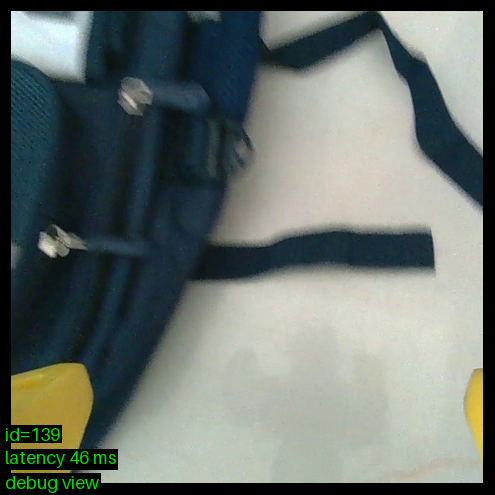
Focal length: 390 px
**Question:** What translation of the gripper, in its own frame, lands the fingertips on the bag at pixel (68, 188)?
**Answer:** Move the gripper 0.096 m left, 0.017 m up and 0.099 m forward.

